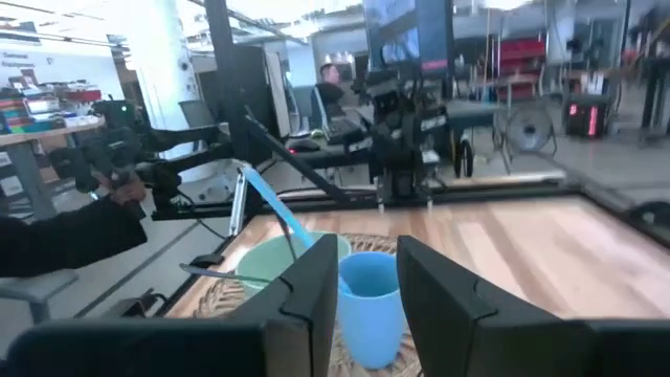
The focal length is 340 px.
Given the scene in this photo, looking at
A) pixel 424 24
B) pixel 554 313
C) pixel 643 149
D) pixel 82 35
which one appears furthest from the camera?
pixel 82 35

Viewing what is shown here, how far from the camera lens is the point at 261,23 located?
4607mm

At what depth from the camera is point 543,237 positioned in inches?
22.28

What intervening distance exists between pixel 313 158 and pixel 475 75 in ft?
14.034

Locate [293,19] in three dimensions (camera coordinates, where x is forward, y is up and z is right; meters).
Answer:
(4.593, 2.331, -0.585)

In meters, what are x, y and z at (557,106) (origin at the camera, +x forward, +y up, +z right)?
(4.572, 1.148, 3.003)

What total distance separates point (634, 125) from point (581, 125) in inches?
24.37

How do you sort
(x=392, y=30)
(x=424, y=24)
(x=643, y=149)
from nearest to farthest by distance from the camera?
(x=424, y=24) → (x=392, y=30) → (x=643, y=149)

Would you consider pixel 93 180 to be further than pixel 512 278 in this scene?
Yes

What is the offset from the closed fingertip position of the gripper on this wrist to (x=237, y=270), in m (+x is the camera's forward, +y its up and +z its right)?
(0.310, -0.080, -0.134)

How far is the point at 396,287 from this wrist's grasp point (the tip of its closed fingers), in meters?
0.261

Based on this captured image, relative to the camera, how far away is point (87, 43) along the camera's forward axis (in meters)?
4.342

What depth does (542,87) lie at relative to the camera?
4559 mm

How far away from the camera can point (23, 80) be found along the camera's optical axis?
3878mm

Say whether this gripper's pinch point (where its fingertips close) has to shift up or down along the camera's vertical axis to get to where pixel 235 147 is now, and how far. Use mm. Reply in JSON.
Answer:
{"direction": "up", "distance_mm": 121}

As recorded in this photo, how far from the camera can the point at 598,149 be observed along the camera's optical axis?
3.827 metres

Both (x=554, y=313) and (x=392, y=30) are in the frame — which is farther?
(x=392, y=30)

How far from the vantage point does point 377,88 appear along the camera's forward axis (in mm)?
587

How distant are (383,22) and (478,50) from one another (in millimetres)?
3917

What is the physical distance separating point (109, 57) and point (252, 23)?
78.34 inches

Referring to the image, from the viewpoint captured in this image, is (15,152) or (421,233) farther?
(15,152)

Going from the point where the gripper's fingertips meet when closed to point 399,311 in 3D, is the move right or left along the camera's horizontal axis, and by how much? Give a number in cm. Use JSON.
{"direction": "right", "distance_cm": 4.8}

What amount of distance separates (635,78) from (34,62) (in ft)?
23.465

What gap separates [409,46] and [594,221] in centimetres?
80.4

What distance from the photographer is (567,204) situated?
2.233 feet

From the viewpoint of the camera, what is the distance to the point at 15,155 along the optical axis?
3145 mm

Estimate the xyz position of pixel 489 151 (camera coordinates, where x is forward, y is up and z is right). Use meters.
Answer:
(3.784, 0.441, 1.709)
